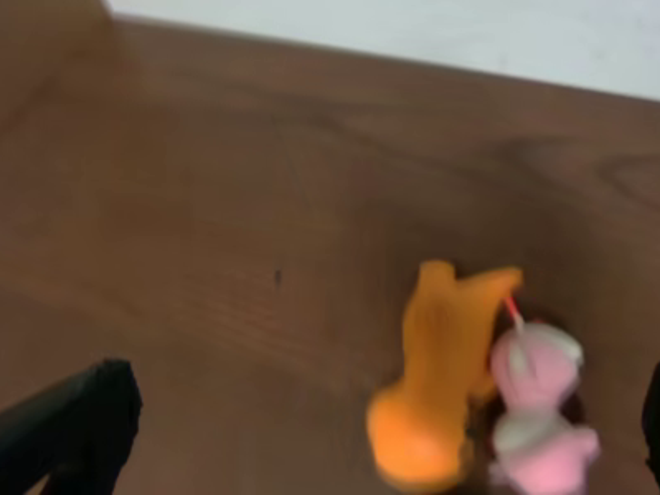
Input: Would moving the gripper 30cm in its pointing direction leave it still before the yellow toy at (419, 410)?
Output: No.
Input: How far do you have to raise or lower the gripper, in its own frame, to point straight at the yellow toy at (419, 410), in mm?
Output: It's 181mm down in the gripper's frame.
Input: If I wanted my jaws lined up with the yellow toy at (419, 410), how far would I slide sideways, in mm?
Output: Something like 22mm right.
